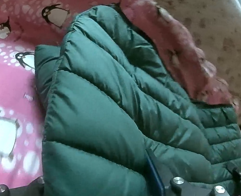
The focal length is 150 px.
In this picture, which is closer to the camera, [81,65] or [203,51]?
[81,65]

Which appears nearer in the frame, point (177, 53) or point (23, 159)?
point (23, 159)

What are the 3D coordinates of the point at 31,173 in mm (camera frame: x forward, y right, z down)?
(109, -85, 70)

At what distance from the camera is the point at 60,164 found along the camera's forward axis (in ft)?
0.217

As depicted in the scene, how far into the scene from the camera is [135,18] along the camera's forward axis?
0.938 feet

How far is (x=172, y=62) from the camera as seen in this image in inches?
14.07

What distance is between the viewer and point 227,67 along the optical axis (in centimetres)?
46.9

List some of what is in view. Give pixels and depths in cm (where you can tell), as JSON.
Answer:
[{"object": "dark green quilted puffer jacket", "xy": [112, 113]}, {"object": "beige spotted cover", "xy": [208, 7], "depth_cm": 33.0}]

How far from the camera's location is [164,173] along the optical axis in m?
0.084

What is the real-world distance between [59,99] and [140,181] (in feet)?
0.253

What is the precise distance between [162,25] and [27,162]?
1.142 feet

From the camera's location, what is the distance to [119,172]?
8.6 centimetres

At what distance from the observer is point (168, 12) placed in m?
0.323

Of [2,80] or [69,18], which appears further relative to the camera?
[69,18]

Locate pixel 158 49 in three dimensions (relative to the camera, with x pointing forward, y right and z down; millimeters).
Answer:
(336, 92, -117)

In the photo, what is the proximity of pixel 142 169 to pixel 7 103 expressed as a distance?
0.157m

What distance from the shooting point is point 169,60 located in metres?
0.354

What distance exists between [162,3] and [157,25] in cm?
8.1
